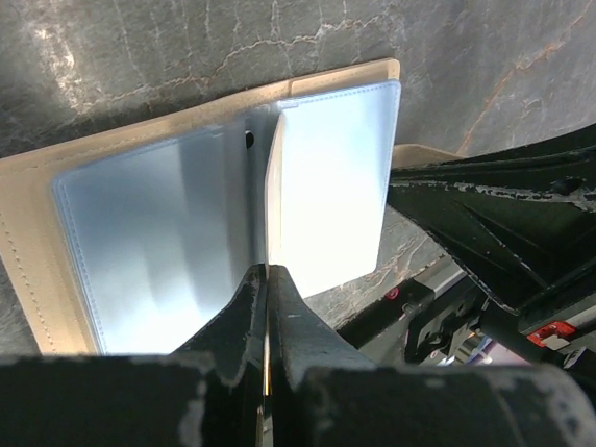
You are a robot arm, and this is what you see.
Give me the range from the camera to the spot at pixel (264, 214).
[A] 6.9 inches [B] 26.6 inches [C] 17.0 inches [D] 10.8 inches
A
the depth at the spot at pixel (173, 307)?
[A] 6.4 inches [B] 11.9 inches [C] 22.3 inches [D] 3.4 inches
A
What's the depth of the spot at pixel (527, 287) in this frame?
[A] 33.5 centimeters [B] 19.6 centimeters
B
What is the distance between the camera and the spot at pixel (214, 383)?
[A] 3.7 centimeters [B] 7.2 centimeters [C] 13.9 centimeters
A
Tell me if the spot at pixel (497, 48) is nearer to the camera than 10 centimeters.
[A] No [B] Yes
A
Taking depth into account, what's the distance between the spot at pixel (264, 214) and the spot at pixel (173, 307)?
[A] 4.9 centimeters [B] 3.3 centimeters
A
